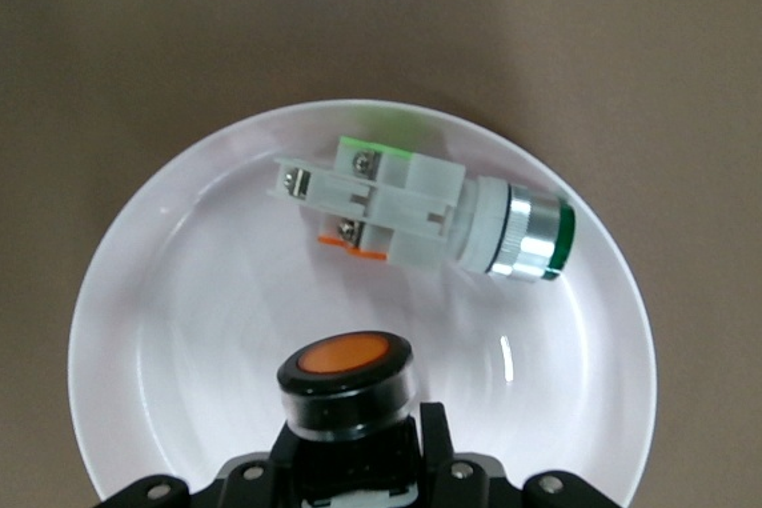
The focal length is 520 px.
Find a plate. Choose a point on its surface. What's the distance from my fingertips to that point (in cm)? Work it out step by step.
Where the fingertips would meet: at (368, 428), depth ≈ 16.4 cm
Plate: at (211, 279), depth ≈ 17.2 cm
Ahead = object depth - fingertip depth = 17.2 - 16.4 = 0.8 cm
Right of the fingertips ≈ -5.3 cm
Down from the fingertips ≈ -4.7 cm
Total distance = √(ahead² + right² + down²) = √(0.8² + (-5.3)² + (-4.7)²) = 7.1 cm
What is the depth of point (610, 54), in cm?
15.9
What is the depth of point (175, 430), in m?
0.181
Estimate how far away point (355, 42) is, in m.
0.161
